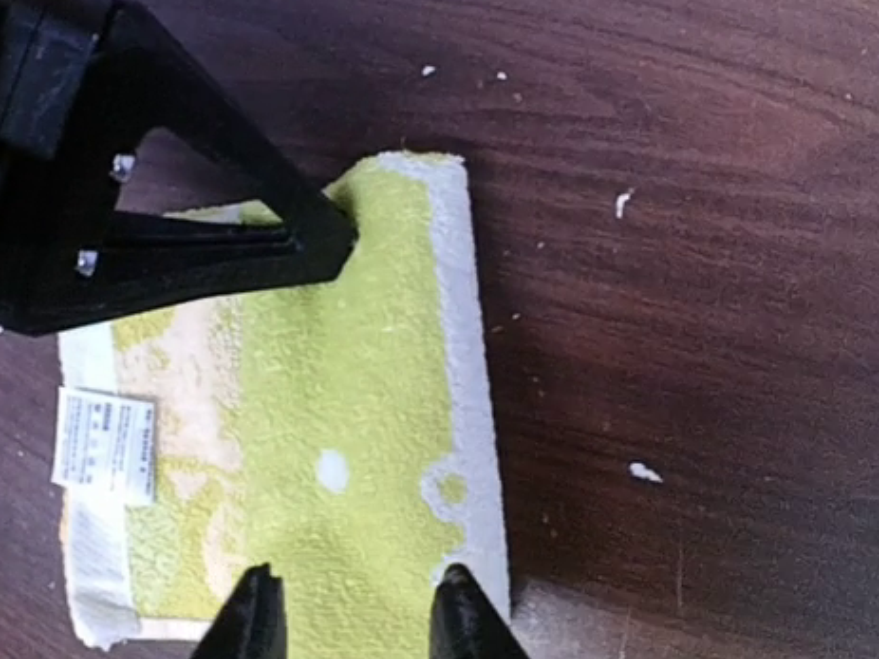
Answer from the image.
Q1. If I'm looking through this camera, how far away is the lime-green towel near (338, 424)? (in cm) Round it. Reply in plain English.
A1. Its depth is about 14cm.

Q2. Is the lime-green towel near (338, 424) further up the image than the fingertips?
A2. Yes.

